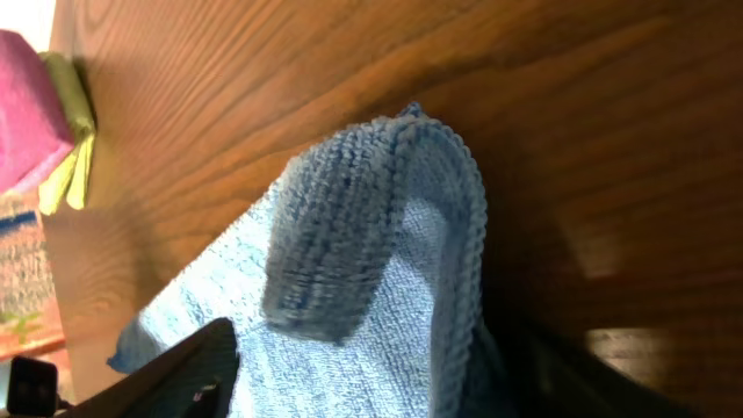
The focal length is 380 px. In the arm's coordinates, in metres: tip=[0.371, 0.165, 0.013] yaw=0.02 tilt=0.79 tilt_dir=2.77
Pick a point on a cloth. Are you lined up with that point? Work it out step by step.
Cloth: at (35, 132)
Going straight down, the gripper lands at: (414, 319)
Error right in the image ≈ -0.402 m
Error up in the image ≈ 0.063 m
Image right, in the arm's axes = (cos(yaw), sin(yaw)) = (cos(0.02), sin(0.02)) = (1.000, 0.020)
Image up, in the arm's axes = (-sin(yaw), cos(yaw)) = (-0.020, 1.000)
Move = error right · image right + error up · image up = -0.402 · (1.000, 0.020) + 0.063 · (-0.020, 1.000) = (-0.403, 0.055) m
New position = tip + move = (0.371, 0.165) + (-0.403, 0.055) = (-0.032, 0.220) m
Distance to move = √((-0.403)² + 0.055²) = 0.407 m
Lined up (within 0.02 m)? 0.407 ≥ 0.02, so no
